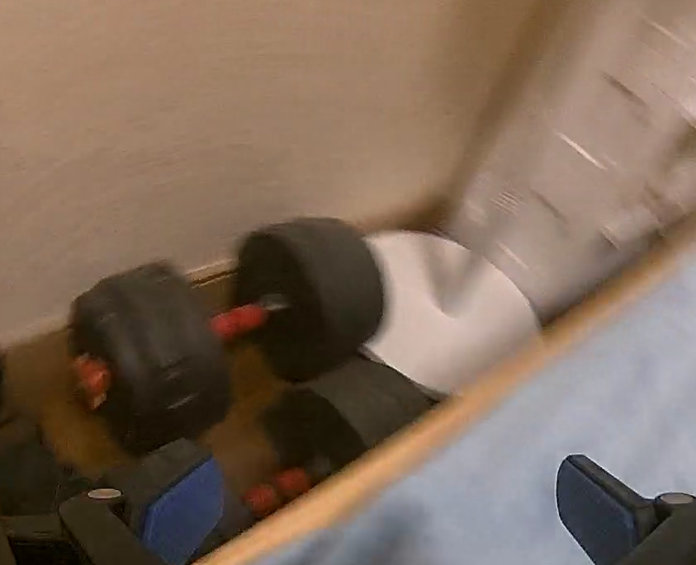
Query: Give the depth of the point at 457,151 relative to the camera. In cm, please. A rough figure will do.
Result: It's about 97 centimeters away.
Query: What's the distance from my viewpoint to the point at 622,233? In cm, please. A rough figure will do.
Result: 89 centimeters.
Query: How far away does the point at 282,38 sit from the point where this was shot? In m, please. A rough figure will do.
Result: It's about 0.59 meters away.
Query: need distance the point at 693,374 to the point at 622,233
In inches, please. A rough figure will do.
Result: About 25 inches.
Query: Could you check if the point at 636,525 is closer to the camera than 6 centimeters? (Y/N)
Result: N.
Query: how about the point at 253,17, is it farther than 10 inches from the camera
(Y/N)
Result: Y.
